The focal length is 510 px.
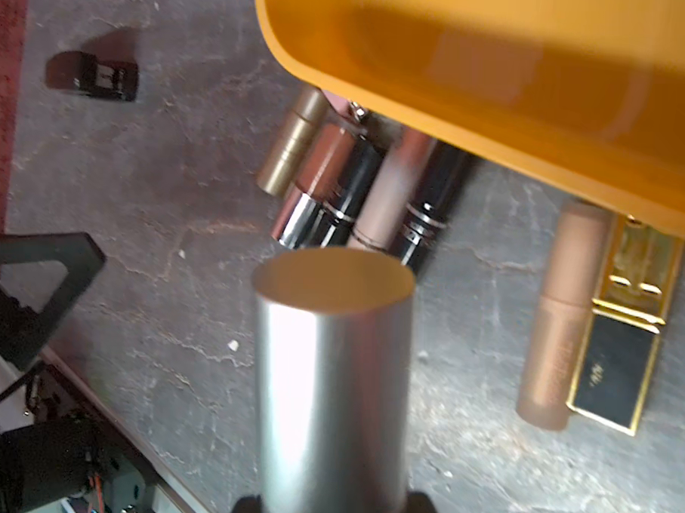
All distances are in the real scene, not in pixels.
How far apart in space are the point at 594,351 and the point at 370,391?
15.3 cm

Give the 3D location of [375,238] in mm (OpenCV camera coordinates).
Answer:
(16, -9, 253)

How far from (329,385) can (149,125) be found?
0.382 m

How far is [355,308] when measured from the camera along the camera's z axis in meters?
0.064

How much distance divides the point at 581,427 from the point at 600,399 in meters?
0.030

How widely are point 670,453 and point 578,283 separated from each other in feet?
0.224

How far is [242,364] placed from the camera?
33.8 cm

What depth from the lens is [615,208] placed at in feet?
0.481

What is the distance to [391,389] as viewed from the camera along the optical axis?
2.71 inches

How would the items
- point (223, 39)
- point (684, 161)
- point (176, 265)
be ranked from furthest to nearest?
point (176, 265), point (223, 39), point (684, 161)

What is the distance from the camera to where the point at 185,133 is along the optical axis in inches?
14.59

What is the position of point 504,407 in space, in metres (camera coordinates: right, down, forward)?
(0.073, 0.063, 0.234)

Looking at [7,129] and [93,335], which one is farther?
[7,129]

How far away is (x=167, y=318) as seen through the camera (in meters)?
0.389

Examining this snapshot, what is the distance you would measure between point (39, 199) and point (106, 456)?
10.35 inches

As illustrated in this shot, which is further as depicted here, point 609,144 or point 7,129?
point 7,129

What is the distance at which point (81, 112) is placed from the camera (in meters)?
0.463

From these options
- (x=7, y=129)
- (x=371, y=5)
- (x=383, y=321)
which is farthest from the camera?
(x=7, y=129)

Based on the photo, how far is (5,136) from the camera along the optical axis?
2.007 ft

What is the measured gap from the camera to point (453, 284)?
0.247 metres

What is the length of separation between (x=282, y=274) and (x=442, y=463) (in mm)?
210

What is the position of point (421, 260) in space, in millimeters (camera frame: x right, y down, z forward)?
(37, 1, 243)
